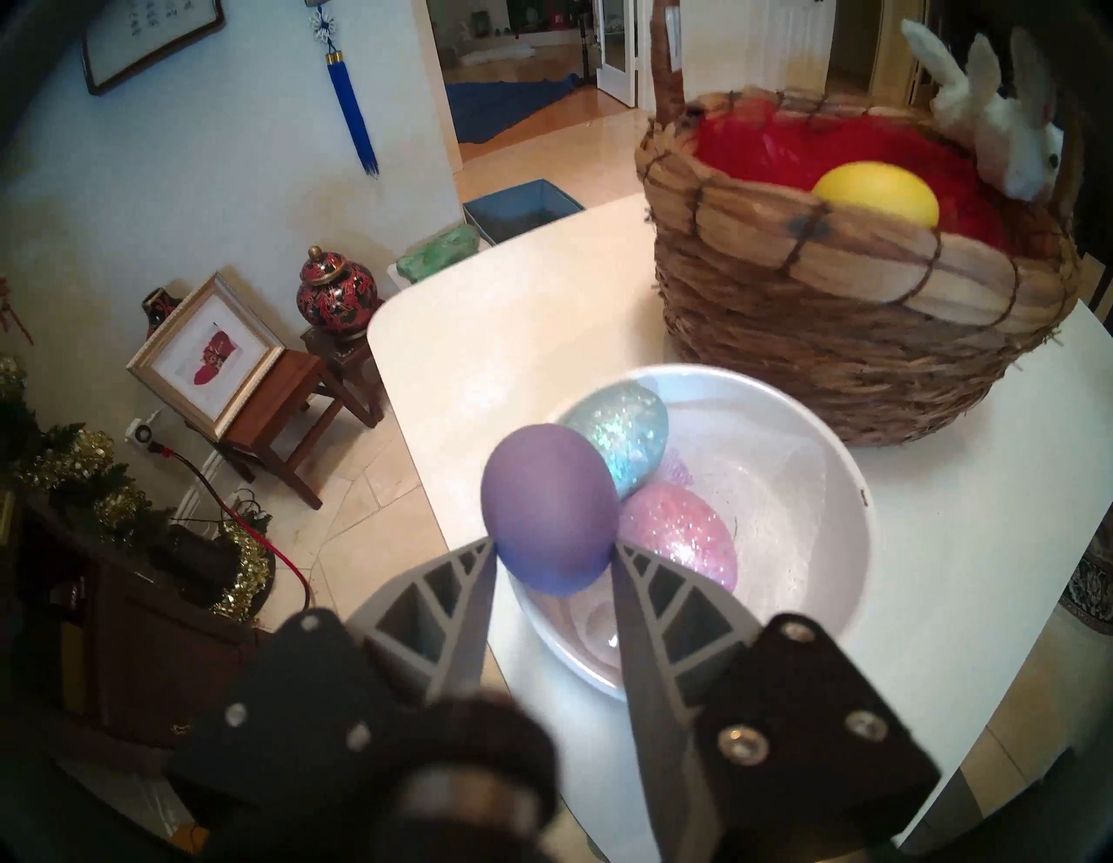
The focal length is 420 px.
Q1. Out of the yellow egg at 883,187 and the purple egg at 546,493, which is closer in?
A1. the purple egg

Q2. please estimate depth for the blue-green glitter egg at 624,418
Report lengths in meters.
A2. 0.169 m

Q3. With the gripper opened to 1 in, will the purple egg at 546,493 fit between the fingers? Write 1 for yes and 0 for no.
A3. 0

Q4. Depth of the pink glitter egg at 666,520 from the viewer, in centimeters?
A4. 14.9 cm

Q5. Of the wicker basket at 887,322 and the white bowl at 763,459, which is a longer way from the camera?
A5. the white bowl

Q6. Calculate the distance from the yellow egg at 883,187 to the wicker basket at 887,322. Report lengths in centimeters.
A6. 5.6 cm

